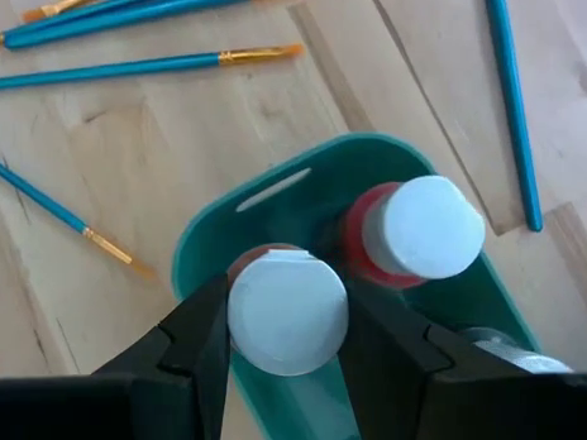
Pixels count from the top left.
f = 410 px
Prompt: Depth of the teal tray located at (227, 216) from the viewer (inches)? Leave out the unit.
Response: 6.3

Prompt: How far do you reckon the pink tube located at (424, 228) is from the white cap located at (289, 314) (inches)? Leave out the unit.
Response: 1.7

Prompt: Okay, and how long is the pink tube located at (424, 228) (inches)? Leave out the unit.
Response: 1.6

